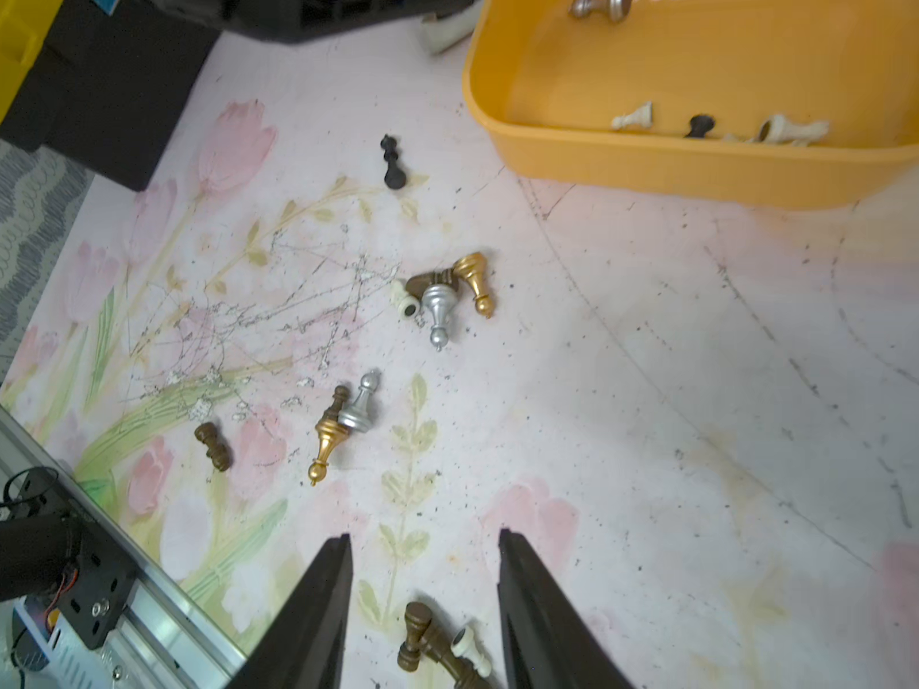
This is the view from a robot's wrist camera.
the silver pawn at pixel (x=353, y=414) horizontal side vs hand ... left
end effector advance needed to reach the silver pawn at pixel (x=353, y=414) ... 15.7 cm
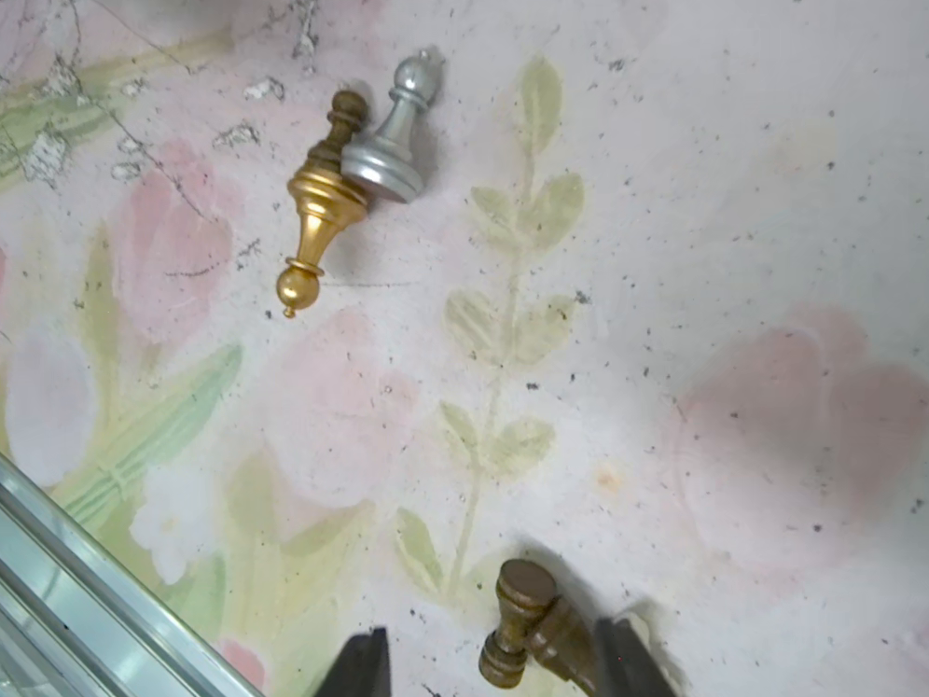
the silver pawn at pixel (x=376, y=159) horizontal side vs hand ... left
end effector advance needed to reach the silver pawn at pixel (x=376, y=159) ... 11.5 cm
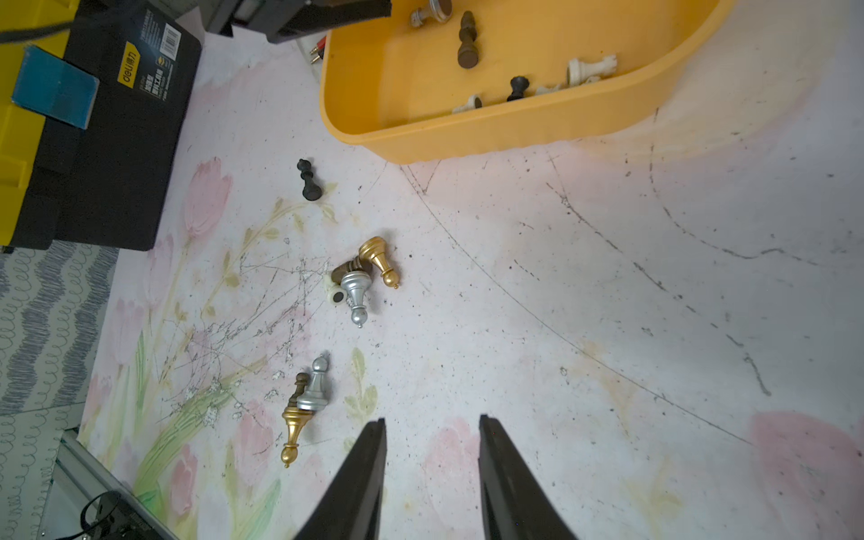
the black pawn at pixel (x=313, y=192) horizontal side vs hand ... left
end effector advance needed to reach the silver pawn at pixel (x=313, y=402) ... 11.2 cm
